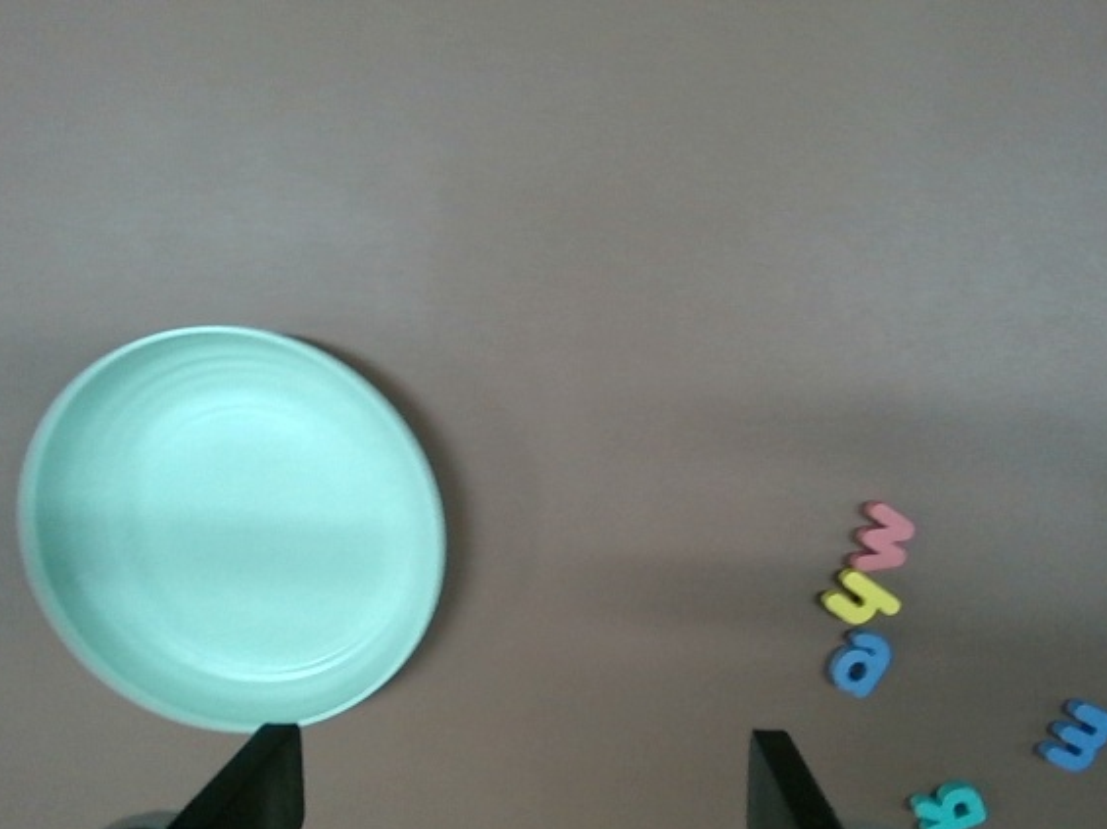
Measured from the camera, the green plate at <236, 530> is 38.1 cm away.
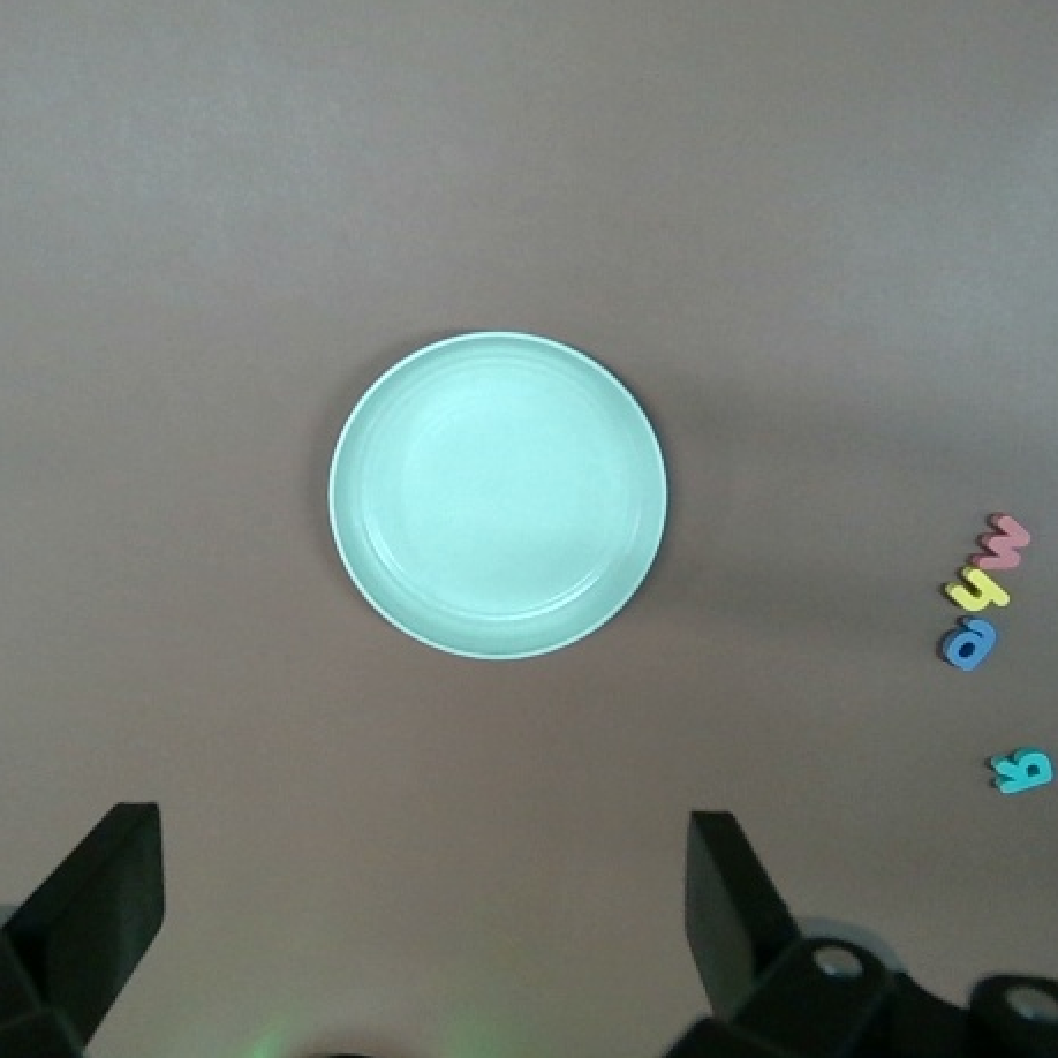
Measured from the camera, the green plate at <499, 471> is 54.6 cm away.
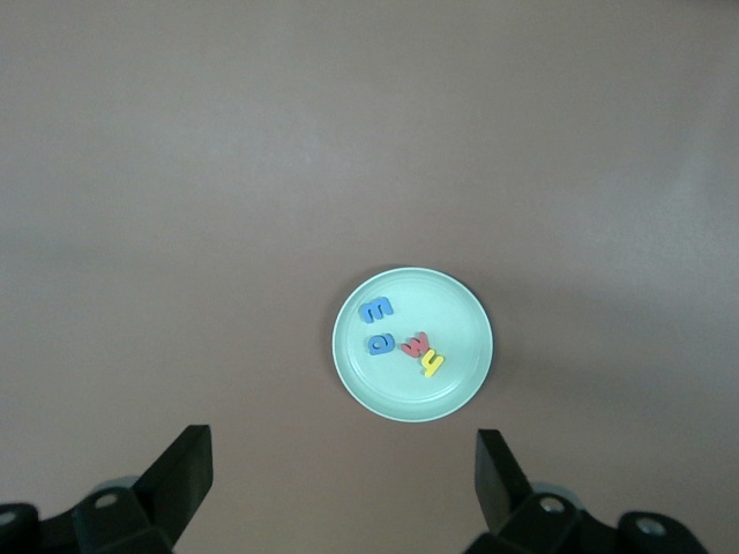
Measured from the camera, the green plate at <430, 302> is 57.2 cm away.
